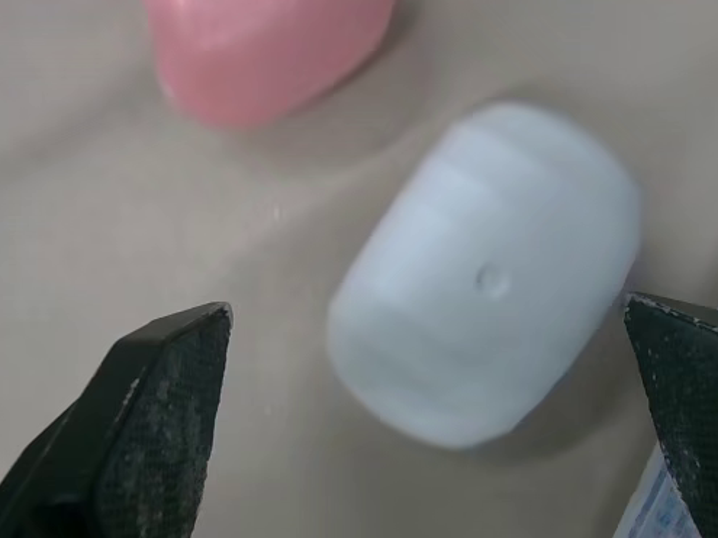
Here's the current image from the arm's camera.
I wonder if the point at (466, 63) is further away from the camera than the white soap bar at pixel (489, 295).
Yes
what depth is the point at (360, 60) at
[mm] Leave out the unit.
111
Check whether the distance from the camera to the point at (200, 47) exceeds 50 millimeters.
Yes
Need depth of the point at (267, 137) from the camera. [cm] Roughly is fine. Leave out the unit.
12
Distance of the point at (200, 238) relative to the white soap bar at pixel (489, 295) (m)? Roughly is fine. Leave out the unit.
0.06
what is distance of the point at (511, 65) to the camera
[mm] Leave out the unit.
117
